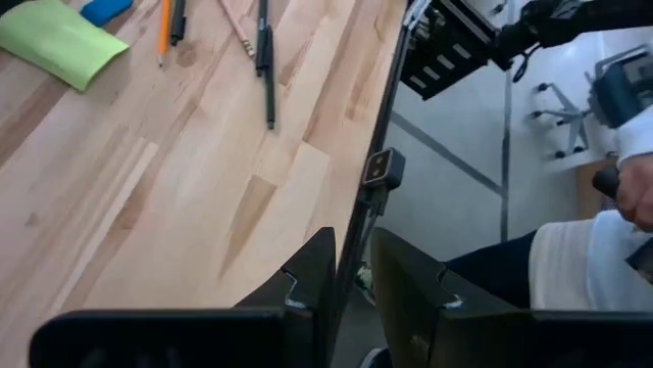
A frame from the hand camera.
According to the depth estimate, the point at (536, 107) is 8.7 feet from the camera.
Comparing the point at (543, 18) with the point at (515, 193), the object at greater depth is the point at (515, 193).
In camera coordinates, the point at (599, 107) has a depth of 7.7 feet.
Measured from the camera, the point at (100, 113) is 1.0 feet away.
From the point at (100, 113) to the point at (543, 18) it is 2.4 feet.
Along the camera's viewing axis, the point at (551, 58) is 9.7 feet out.
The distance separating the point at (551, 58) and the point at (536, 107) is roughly 2.3 feet.
